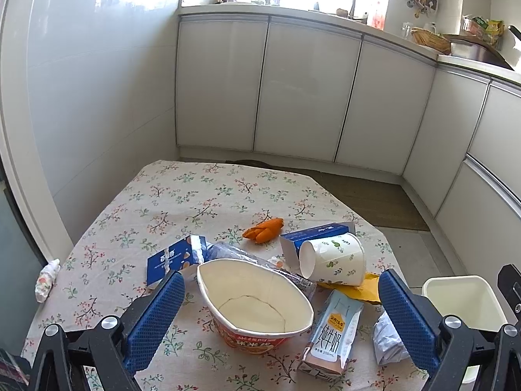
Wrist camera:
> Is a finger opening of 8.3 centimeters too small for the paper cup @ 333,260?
No.
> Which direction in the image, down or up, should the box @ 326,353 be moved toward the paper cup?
Up.
